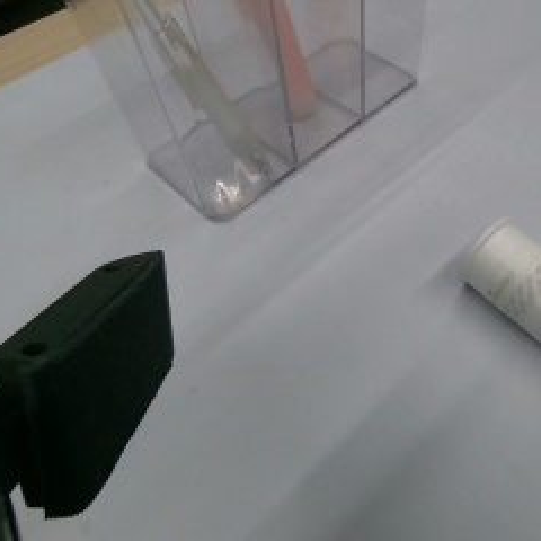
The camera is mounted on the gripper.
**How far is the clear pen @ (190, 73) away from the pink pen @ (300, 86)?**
48mm.

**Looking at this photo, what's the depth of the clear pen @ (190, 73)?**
152mm.

